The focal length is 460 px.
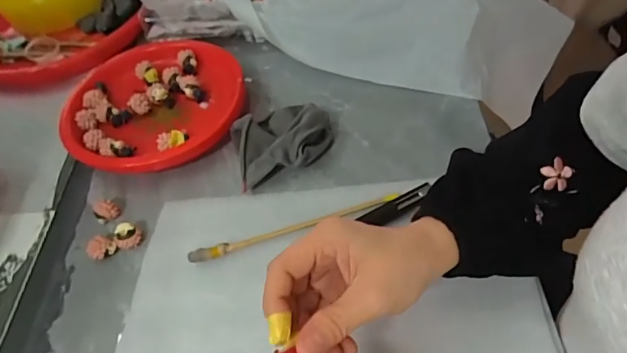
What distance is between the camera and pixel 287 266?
0.258m

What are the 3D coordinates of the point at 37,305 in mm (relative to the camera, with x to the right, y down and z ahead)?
(-223, 105, 397)

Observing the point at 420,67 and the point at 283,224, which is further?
the point at 420,67

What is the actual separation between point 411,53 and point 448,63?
4.2 cm

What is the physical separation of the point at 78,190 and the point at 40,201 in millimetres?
33

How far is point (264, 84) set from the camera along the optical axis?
21.55 inches

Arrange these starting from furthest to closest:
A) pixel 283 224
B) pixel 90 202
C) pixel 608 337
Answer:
pixel 90 202, pixel 283 224, pixel 608 337

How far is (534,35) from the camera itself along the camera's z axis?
0.538 m

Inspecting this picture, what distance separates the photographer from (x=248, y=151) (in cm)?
43.7

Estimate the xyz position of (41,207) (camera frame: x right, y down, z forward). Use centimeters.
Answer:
(-25.4, 2.9, 45.7)

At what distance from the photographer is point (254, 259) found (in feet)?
1.252

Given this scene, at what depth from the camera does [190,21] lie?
0.558 metres

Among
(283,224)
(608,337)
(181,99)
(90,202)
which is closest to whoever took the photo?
(608,337)

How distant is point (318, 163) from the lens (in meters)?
0.451

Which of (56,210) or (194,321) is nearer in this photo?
(194,321)

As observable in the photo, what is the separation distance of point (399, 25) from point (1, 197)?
1.432 feet

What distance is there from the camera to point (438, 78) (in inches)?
19.14

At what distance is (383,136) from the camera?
1.508 feet

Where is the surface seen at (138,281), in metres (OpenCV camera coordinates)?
(-0.141, 0.085, 0.388)

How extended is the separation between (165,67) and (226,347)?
327mm

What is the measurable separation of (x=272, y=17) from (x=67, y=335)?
1.198 ft

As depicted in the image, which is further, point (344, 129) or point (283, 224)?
point (344, 129)

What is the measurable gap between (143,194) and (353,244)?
0.263 metres
